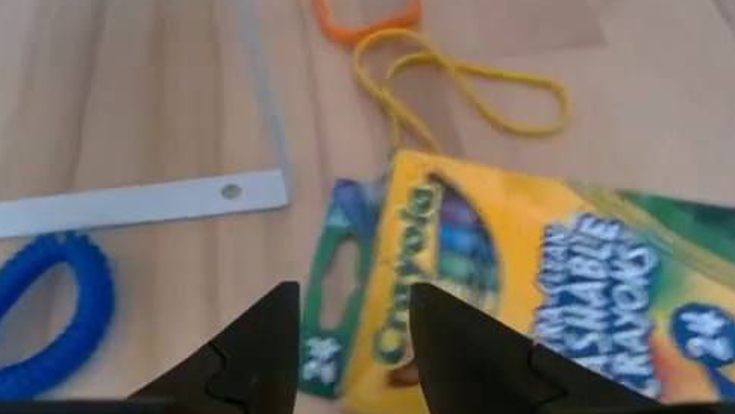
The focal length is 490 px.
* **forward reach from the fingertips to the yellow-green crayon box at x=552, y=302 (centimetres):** 1.6
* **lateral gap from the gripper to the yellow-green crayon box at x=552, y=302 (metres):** 0.052 to the right
